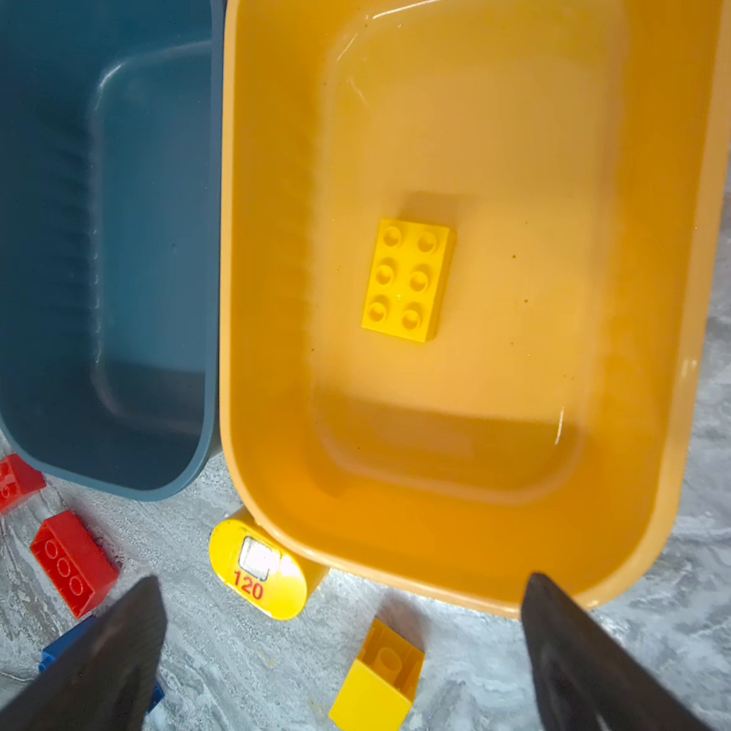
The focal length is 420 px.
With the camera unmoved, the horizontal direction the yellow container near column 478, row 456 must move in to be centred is left.
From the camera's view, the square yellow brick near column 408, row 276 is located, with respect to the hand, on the right.
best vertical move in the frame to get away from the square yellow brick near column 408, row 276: down
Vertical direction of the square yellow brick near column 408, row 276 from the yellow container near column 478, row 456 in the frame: up
